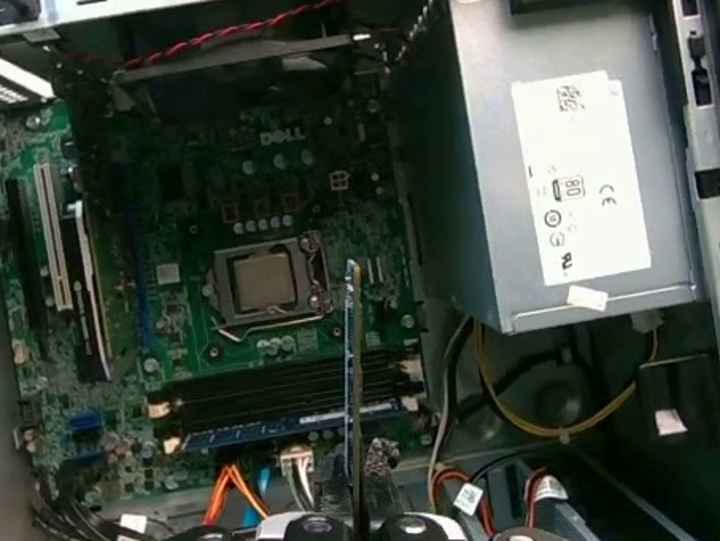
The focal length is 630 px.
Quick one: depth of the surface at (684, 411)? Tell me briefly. Roughly 25.9 centimeters.
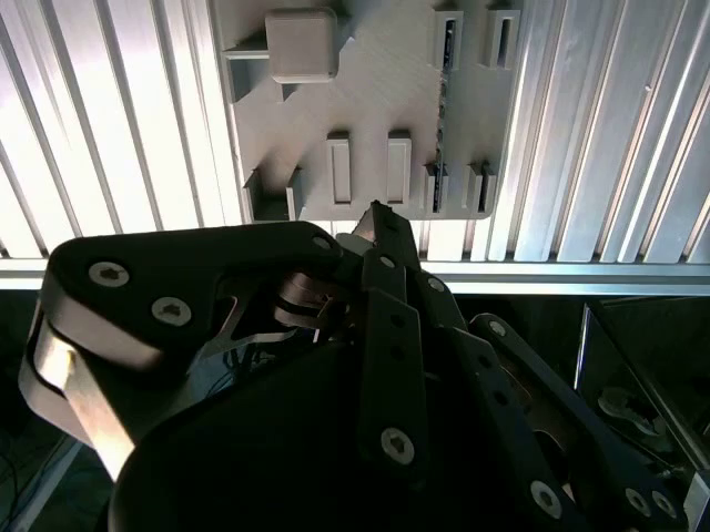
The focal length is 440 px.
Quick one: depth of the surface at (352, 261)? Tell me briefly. Roughly 12.4 centimeters.
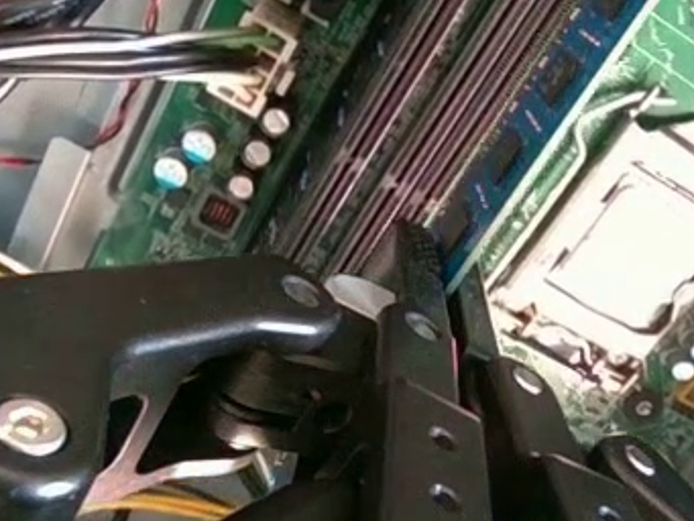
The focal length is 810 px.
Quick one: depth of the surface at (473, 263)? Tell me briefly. Roughly 16.4 centimeters.
